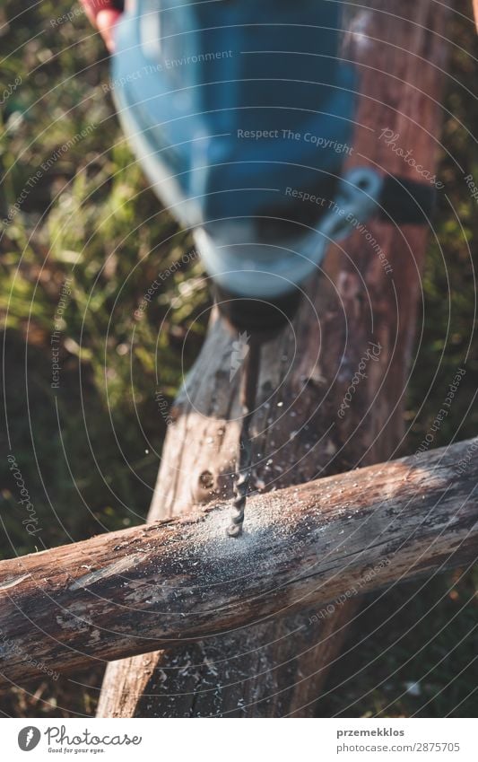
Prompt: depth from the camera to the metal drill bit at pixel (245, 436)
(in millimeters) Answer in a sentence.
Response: Relative to the camera, the metal drill bit at pixel (245, 436) sits at a depth of 682mm.

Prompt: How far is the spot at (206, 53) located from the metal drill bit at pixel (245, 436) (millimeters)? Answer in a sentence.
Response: The 3D distance between the spot at (206, 53) and the metal drill bit at pixel (245, 436) comes to 206mm.

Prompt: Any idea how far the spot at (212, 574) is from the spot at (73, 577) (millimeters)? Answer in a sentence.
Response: Measured point to point, the spot at (212, 574) and the spot at (73, 577) are 67mm apart.

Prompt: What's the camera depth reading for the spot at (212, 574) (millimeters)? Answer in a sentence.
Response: In camera coordinates, the spot at (212, 574) has a depth of 592mm.

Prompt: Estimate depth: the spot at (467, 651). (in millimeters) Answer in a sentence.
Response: The distance from the camera to the spot at (467, 651) is 714mm.

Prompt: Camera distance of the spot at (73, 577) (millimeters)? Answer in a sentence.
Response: The spot at (73, 577) has a depth from the camera of 584mm.

